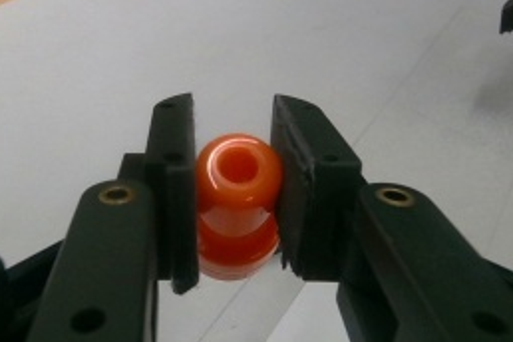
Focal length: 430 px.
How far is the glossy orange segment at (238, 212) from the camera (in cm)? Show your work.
True size ≈ 3.6 cm
Edge pixels: (238, 134), (238, 277)
Apparent size = 277 - 134 = 143 px
Depth = focal length · true size / apparent size = 430 · 3.6 / 143 = 10.8 cm
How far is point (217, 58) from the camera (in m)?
0.332
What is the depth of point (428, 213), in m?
0.073
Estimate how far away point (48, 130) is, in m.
0.266
